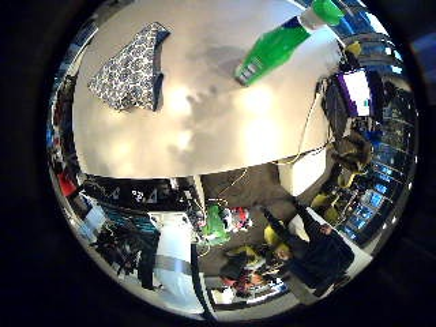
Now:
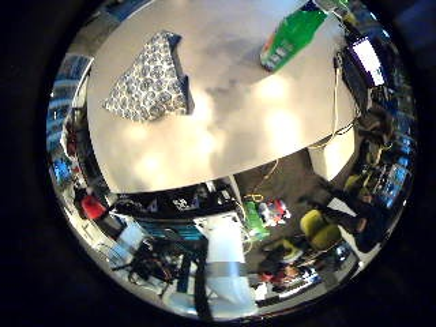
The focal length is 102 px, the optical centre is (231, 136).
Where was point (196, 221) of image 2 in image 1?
[150, 214]
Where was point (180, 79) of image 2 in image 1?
[155, 76]
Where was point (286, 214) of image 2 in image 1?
[249, 222]
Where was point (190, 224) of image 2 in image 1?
[145, 216]
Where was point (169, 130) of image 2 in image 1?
[136, 122]
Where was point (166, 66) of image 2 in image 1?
[146, 60]
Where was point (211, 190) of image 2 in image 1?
[175, 187]
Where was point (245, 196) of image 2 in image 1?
[210, 200]
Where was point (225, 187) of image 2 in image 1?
[188, 187]
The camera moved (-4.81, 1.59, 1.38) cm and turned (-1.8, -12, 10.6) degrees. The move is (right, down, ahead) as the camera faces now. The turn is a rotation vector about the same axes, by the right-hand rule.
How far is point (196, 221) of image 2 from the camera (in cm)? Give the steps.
In image 1: (150, 214)
Lens distortion: too large to triangulate
Depth ~ 24.1 cm
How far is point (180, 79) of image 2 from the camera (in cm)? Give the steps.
In image 1: (155, 76)
Lens distortion: too large to triangulate
Depth ~ 21.2 cm
